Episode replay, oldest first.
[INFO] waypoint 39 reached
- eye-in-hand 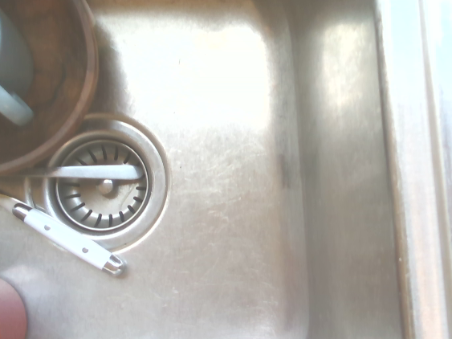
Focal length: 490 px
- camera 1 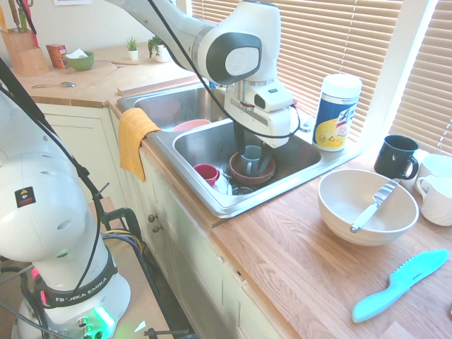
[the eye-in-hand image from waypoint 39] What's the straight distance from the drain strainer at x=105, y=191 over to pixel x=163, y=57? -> 4.9 inches
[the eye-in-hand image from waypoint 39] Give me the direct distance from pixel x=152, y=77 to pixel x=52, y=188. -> 4.9 inches
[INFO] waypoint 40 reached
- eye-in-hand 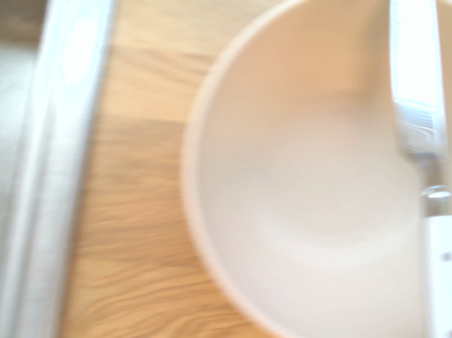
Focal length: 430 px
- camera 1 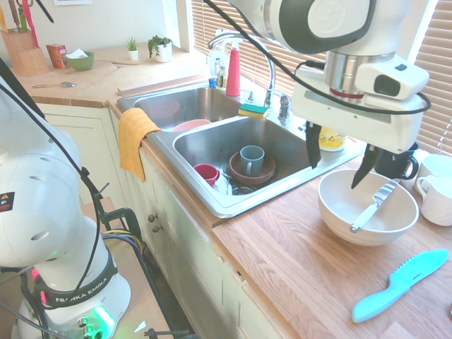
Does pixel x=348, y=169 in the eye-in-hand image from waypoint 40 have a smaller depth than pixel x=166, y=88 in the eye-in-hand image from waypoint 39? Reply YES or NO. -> YES
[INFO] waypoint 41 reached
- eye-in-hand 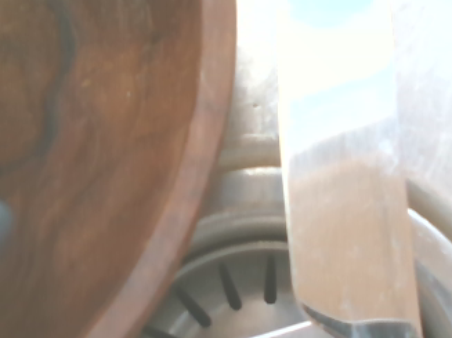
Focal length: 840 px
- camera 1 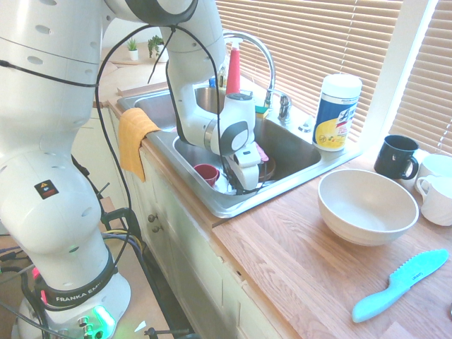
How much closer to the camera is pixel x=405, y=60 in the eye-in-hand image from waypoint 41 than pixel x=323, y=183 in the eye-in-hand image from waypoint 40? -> 3.8 inches
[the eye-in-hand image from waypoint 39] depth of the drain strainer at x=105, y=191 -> 16.2 inches
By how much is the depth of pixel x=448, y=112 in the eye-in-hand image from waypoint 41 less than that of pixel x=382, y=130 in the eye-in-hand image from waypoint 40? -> 3.9 inches
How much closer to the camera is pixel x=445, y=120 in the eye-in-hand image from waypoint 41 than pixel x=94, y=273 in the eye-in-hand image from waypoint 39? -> 7.8 inches
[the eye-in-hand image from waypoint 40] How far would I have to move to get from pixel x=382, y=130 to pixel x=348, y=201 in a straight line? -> 2.2 inches
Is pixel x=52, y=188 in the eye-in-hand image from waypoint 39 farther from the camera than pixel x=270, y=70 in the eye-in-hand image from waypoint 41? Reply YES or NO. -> YES
